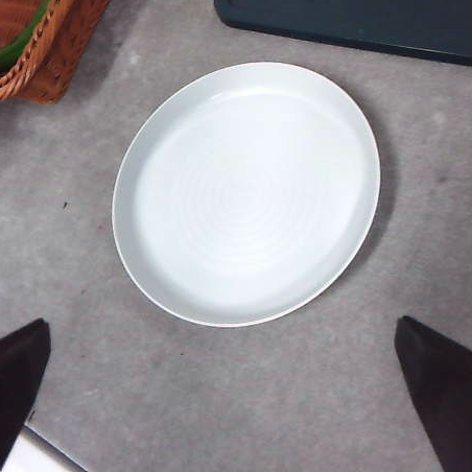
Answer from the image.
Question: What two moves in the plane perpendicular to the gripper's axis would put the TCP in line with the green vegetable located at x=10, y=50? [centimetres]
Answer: 18.1 centimetres to the left and 6.1 centimetres up

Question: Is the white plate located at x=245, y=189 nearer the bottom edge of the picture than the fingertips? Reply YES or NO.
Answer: NO

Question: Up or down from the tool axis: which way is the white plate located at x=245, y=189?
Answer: down

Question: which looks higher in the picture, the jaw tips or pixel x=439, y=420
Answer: the jaw tips

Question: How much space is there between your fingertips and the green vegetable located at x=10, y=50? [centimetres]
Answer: 37.9 centimetres

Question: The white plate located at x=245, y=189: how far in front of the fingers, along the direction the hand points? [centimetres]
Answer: 20.8 centimetres

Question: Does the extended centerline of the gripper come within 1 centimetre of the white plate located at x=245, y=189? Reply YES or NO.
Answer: NO

